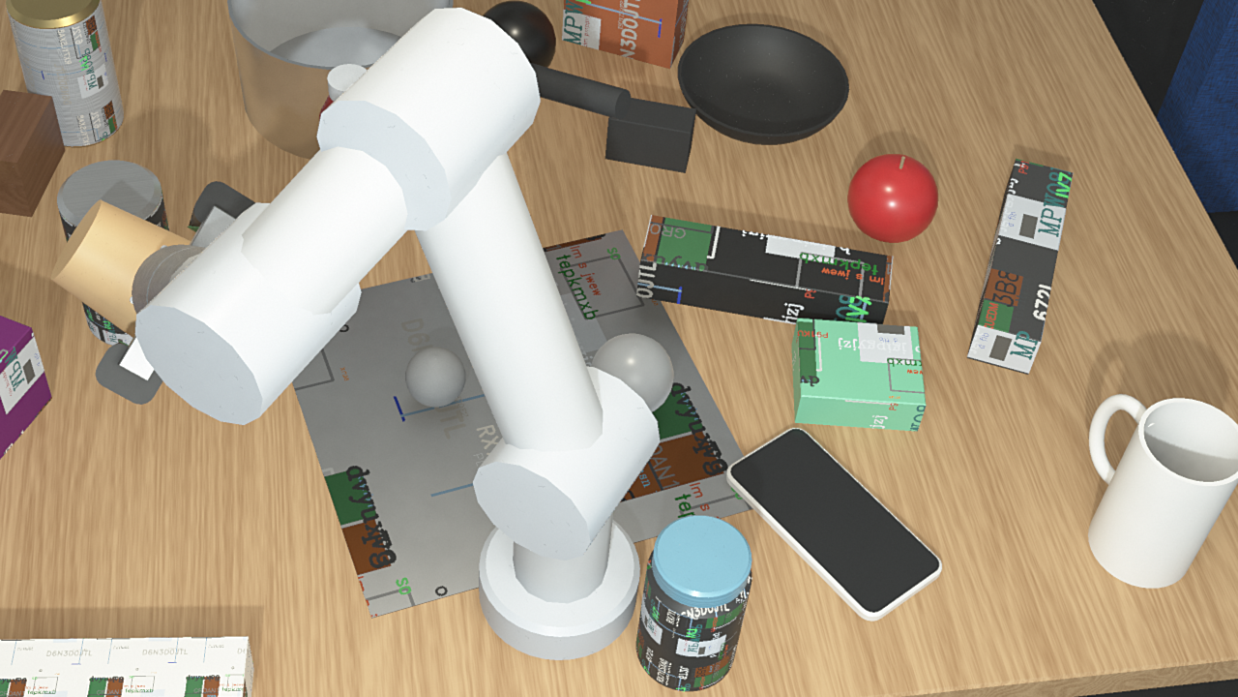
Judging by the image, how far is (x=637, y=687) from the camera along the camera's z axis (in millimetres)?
1021

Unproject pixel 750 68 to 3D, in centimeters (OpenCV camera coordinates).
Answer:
(10.9, -23.2, 139.8)

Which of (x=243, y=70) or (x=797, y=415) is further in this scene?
(x=243, y=70)

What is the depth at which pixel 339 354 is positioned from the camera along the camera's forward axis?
3.857 ft

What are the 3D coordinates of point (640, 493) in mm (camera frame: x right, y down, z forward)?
(14, 96, 1115)

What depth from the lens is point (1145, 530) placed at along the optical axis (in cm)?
105.5

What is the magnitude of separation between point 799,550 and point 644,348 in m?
0.168

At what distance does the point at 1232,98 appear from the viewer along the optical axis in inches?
85.00

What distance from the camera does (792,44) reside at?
1.393 meters

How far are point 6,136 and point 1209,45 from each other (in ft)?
4.901

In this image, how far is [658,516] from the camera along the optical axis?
110.4cm

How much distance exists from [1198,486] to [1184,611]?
11.4cm

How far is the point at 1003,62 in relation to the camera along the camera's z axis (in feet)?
4.725

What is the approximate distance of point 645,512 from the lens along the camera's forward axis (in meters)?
1.105

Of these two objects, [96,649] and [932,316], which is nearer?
[96,649]

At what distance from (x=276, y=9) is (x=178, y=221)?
0.704 ft

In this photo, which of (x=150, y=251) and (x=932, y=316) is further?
(x=932, y=316)
